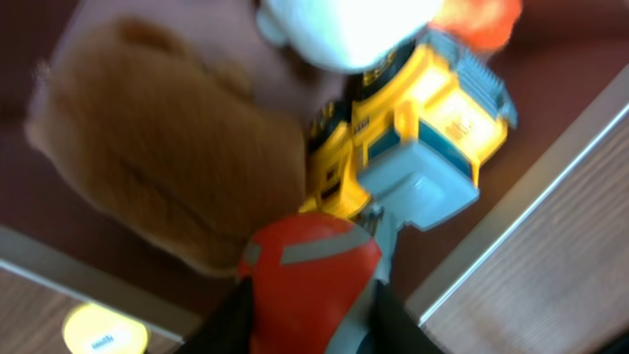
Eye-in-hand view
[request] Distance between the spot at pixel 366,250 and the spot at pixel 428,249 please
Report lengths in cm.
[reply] Straight line: 6.3 centimetres.
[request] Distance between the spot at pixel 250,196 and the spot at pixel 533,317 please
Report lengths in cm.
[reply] Straight line: 28.2 centimetres.
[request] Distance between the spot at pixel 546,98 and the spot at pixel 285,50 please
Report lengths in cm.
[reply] Straight line: 12.5 centimetres.
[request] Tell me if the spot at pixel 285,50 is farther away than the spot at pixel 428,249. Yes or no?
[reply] Yes.
